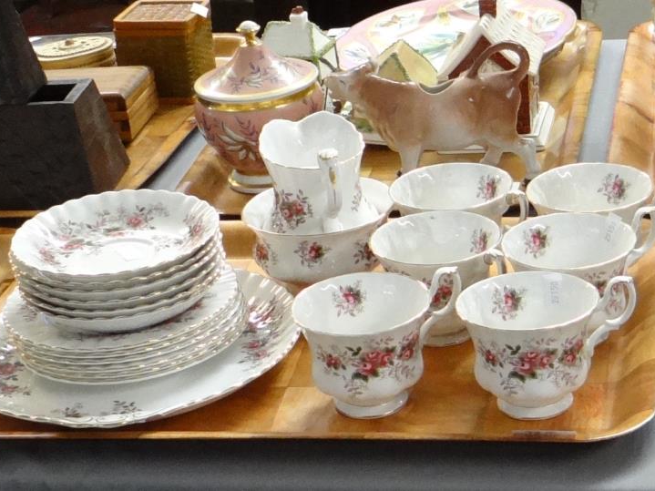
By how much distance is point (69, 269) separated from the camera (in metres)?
1.19

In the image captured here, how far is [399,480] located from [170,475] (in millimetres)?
166

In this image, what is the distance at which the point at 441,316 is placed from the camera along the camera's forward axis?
3.68ft

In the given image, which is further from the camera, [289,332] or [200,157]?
[200,157]

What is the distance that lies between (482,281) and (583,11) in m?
2.16

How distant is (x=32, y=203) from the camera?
160 cm

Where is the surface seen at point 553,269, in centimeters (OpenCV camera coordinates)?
(18, 2, 116)

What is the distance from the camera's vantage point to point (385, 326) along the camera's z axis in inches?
44.2

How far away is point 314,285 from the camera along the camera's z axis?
3.68 feet

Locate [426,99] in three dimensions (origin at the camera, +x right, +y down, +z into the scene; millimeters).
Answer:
(102, -149, 1487)

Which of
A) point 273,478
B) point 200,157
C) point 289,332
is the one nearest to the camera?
point 273,478

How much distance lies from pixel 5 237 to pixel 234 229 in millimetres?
238

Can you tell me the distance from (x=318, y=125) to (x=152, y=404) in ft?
1.12

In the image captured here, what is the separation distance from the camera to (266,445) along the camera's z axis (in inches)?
42.2

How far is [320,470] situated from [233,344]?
20 centimetres

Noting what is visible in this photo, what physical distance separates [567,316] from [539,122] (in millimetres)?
703

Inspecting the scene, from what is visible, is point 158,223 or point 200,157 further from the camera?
point 200,157

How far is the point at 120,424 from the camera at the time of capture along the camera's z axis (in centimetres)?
109

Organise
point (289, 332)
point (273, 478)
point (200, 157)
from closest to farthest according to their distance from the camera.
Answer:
point (273, 478) → point (289, 332) → point (200, 157)

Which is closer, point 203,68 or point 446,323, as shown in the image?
point 446,323

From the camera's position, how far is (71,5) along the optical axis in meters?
3.49

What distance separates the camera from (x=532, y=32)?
1975 mm

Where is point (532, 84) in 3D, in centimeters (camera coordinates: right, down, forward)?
(25, -19, 174)
